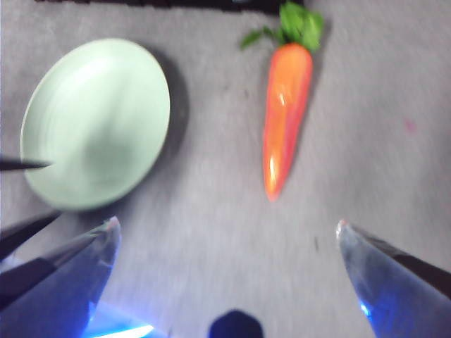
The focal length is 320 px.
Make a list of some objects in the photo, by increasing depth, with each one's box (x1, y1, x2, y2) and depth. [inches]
orange carrot: [242, 2, 323, 201]; 11.5 in
light green plate: [20, 39, 170, 210]; 15.2 in

